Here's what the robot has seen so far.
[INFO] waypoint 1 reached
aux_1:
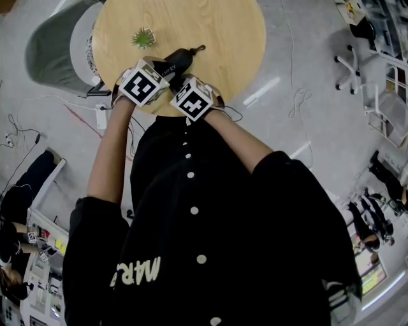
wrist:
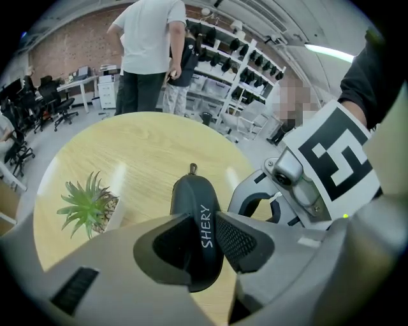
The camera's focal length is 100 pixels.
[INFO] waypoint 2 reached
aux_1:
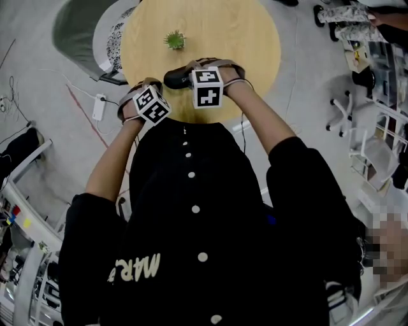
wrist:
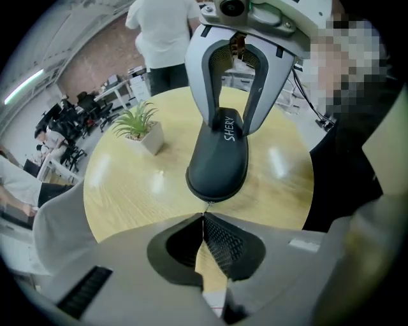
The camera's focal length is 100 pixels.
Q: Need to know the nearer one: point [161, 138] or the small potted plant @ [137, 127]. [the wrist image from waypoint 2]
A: The small potted plant @ [137, 127]
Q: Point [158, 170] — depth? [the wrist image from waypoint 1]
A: Approximately 18.9 cm
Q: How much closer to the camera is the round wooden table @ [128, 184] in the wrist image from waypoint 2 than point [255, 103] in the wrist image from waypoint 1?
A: 132.1 cm
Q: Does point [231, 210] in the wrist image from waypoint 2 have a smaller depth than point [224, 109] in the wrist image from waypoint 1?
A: Yes
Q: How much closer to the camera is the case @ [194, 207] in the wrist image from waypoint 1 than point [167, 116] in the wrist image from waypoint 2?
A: 12.6 cm
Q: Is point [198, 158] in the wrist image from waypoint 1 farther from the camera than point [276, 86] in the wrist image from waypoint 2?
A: Yes
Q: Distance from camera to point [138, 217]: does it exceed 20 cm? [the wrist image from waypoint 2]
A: No
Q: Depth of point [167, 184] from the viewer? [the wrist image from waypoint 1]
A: Approximately 17.6 cm
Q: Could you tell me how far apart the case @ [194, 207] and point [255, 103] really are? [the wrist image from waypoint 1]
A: Approximately 201.1 cm
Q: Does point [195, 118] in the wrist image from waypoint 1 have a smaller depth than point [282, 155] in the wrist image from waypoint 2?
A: No
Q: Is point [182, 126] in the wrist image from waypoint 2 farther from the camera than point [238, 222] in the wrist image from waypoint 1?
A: Yes
